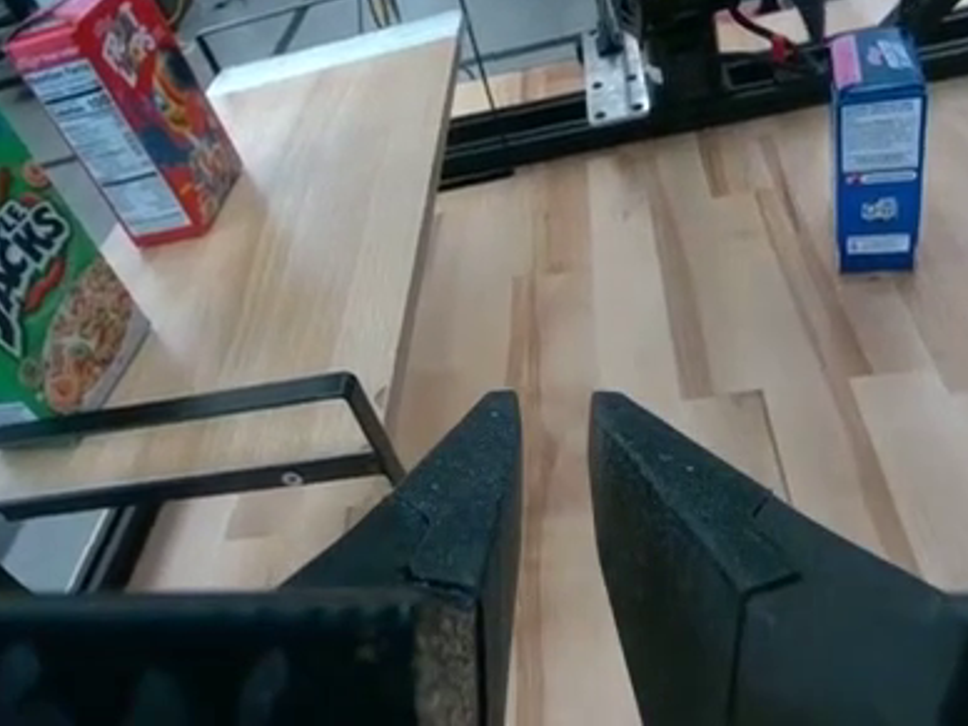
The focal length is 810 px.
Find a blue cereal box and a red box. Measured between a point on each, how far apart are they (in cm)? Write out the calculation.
Blue cereal box: at (881, 93), depth ≈ 40.7 cm
Red box: at (93, 53), depth ≈ 36.9 cm
Gap in the image plane ≈ 38.1 cm
Depth gap = 40.7 - 36.9 = 3.8 cm
Total distance = sqrt(gap in the image plane^2 + depth gap^2) = sqrt(38.1^2 + 3.8^2) = 38.3 cm
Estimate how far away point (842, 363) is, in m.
0.435
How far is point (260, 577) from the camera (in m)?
0.432
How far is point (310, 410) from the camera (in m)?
0.299
